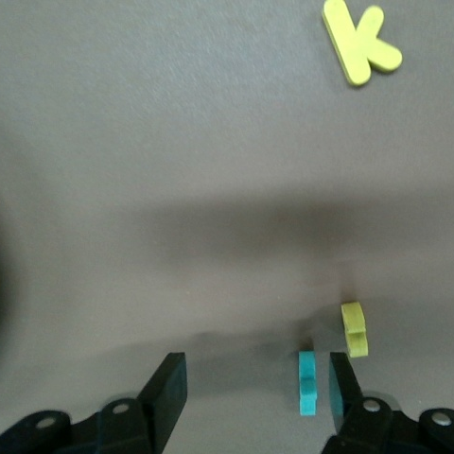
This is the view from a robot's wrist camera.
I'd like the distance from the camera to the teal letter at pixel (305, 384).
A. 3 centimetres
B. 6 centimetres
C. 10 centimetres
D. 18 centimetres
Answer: D.
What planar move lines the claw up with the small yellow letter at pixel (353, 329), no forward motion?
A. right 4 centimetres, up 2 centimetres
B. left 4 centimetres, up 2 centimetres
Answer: A.
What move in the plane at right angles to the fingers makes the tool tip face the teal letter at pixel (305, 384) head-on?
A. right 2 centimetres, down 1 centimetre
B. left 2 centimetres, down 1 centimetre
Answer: A.
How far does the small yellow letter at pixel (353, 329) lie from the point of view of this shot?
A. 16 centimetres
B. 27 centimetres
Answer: A.
